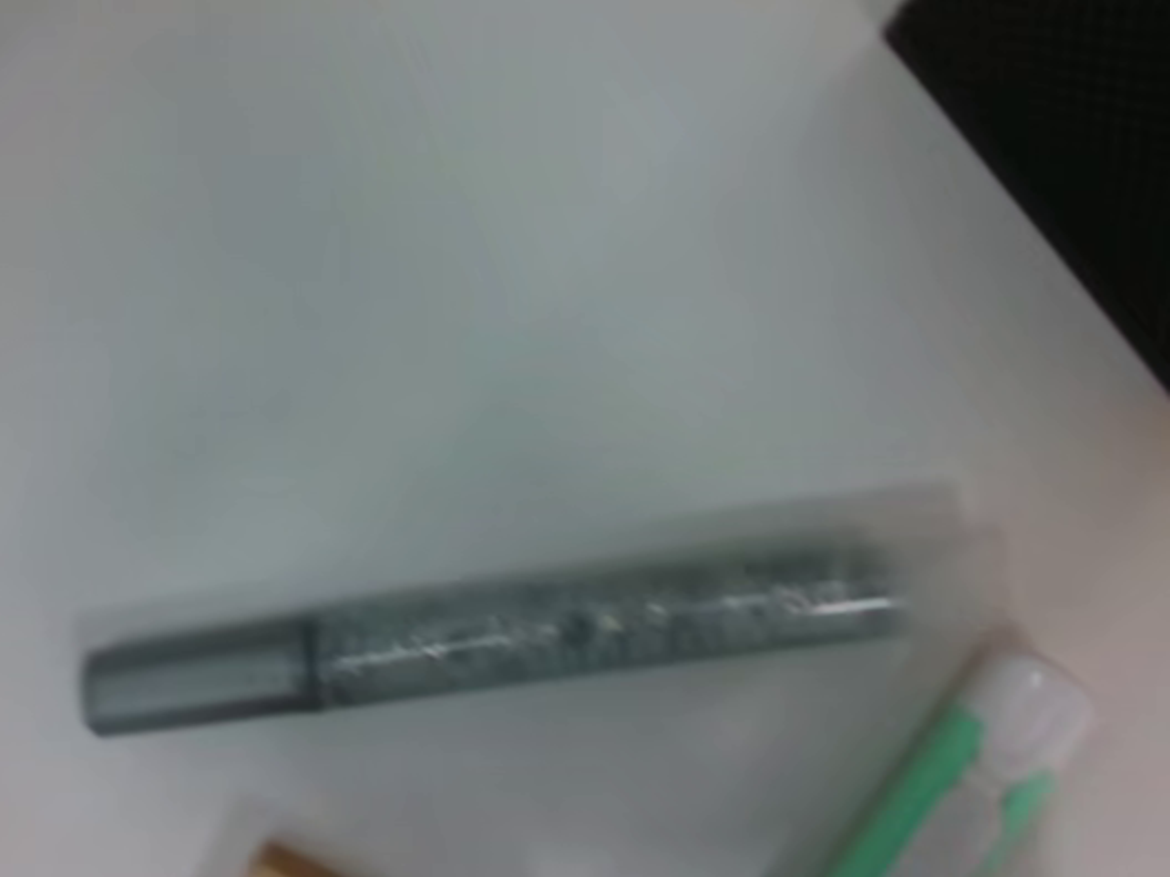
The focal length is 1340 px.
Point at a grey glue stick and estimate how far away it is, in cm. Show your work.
Position in the image: (572, 625)
Edge pixels: (83, 687), (900, 578)
Size in the image = √((900 − 83)² + (687 − 578)²) = 824 px
Actual size ≈ 11.6 cm
Distance = focal length × actual size / size in the image = 1340 × 11.6 / 824 = 18.9 cm
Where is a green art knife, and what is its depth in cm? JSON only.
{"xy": [927, 802], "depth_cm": 18.3}
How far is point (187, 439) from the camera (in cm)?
20.1
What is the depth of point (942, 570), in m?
0.195
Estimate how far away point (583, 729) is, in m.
0.196
